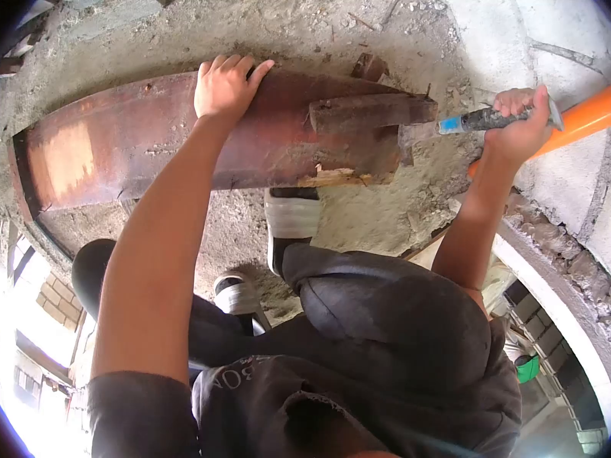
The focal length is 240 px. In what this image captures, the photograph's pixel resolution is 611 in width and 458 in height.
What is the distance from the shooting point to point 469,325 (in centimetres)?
14.5

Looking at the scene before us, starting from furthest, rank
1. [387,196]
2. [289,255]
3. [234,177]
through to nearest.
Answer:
[387,196] > [289,255] > [234,177]

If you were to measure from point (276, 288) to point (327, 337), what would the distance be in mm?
451

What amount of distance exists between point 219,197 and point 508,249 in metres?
0.71

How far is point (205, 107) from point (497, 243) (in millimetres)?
708

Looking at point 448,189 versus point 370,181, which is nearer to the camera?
point 370,181

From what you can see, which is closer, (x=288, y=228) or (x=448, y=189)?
(x=288, y=228)

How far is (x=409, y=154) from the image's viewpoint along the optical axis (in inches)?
15.50

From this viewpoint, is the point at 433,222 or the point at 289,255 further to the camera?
the point at 433,222

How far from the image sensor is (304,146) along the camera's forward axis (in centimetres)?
40.3

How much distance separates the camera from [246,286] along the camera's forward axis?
60.0 centimetres

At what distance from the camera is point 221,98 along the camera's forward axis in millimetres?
282

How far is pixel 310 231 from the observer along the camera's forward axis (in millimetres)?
529

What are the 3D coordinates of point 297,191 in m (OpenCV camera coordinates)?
(-0.017, -0.075, 0.468)

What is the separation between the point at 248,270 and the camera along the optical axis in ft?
1.98

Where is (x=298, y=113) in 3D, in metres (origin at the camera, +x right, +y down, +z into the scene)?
(-0.014, -0.195, 0.364)

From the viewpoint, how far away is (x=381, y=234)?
64.3 cm

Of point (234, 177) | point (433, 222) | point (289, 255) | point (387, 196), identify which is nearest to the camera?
point (234, 177)

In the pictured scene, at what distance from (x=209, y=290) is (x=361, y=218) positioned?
477mm

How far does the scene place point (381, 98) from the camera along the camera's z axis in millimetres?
327

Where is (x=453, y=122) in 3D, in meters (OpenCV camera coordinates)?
(0.217, -0.159, 0.269)

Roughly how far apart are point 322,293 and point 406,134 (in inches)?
12.79

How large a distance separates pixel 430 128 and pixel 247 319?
613 millimetres
